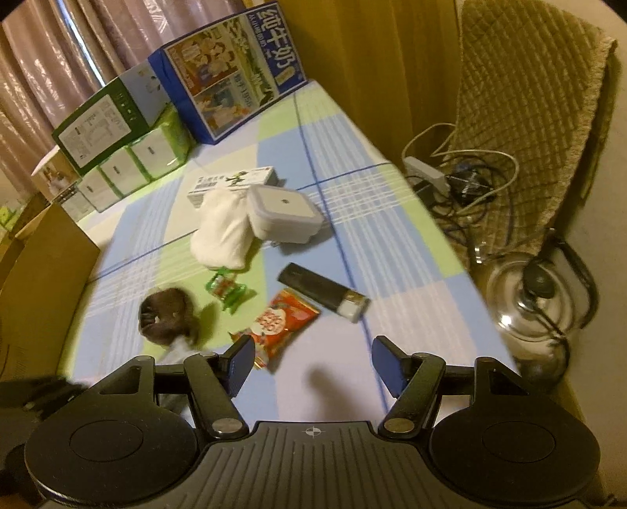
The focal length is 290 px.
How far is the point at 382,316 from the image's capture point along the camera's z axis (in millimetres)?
219

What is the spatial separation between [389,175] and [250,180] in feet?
0.538

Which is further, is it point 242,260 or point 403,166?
point 403,166

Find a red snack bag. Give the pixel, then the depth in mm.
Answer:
[280, 323], 223 mm

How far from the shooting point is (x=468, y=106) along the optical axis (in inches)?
24.30

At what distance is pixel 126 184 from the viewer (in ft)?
1.629

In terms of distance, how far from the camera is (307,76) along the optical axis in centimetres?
61.6

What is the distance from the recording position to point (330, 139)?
15.75 inches

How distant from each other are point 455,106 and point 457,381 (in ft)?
3.154

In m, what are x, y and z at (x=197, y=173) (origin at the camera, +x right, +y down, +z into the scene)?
(-0.198, -0.167, 0.459)

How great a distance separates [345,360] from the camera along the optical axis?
0.677 ft

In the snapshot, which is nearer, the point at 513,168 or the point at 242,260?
the point at 242,260

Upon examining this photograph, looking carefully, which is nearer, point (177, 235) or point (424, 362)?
point (424, 362)

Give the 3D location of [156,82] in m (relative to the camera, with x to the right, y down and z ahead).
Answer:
(-0.337, -0.407, 0.470)

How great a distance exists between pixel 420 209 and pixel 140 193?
0.513 m

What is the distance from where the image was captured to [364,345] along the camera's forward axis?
21.0cm

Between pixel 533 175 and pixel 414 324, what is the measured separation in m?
0.551

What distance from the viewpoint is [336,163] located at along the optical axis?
0.357 metres
